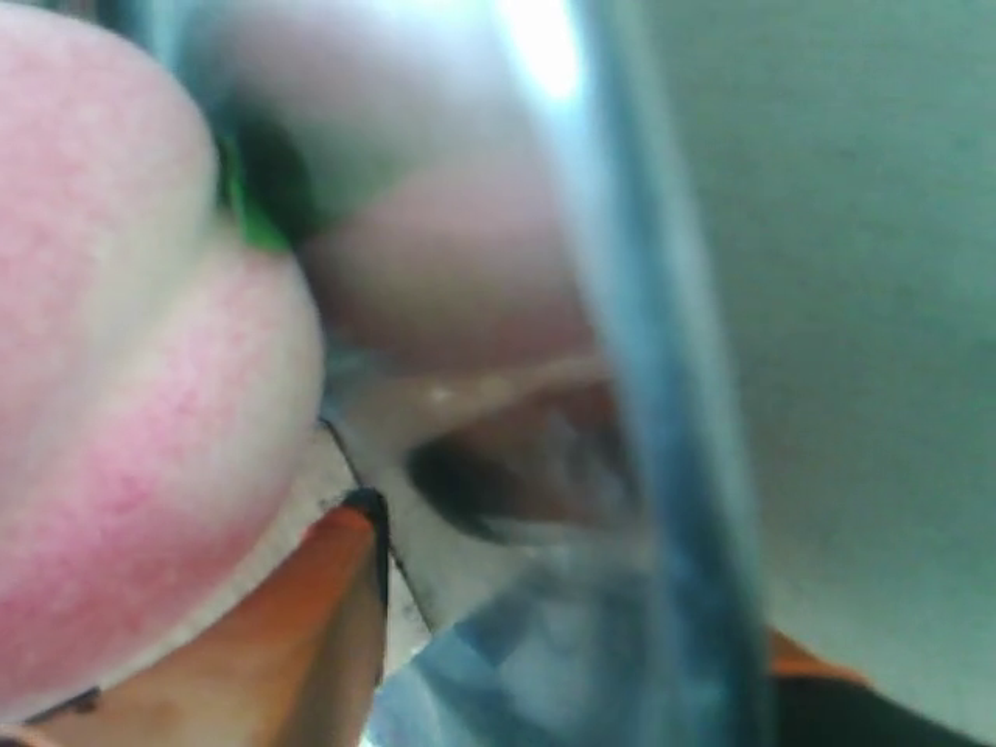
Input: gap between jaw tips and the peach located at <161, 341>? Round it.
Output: 6 centimetres
